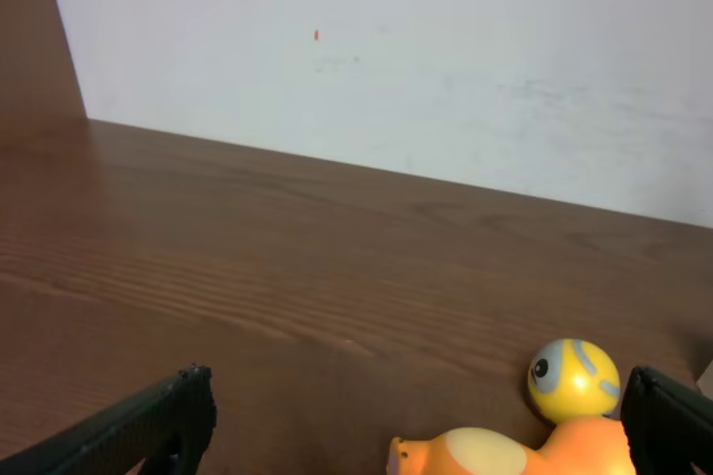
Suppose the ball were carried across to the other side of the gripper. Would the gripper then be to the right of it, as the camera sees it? yes
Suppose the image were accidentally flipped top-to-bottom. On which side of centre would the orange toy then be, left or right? right
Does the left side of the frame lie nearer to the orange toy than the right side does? no
